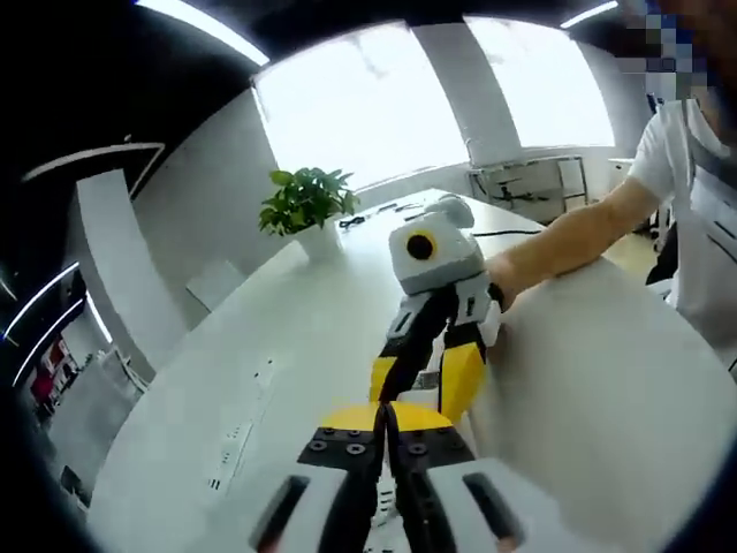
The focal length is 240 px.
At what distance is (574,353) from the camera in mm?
183

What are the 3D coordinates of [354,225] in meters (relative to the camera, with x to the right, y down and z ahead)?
(-0.140, -0.349, 1.285)

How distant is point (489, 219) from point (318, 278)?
524mm

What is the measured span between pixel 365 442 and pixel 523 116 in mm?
2851

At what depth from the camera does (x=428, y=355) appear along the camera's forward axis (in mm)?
196

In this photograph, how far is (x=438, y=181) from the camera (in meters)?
2.028

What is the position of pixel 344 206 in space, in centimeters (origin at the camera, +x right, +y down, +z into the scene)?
(-12.7, -30.0, 84.1)

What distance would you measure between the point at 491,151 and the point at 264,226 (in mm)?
2164

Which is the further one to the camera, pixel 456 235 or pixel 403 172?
pixel 403 172

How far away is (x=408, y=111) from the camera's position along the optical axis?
182.9 cm

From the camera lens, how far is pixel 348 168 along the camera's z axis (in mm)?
2098

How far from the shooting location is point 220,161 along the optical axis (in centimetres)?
188.4

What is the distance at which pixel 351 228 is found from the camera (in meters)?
1.224

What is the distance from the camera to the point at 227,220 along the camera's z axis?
215.5 cm

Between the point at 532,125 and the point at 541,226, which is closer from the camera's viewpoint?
the point at 541,226

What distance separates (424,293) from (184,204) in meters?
3.093

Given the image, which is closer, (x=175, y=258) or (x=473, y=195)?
(x=473, y=195)

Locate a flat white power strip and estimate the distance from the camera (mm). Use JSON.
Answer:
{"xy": [235, 445], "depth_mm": 220}

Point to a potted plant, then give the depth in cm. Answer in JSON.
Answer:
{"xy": [305, 202], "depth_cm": 73.5}
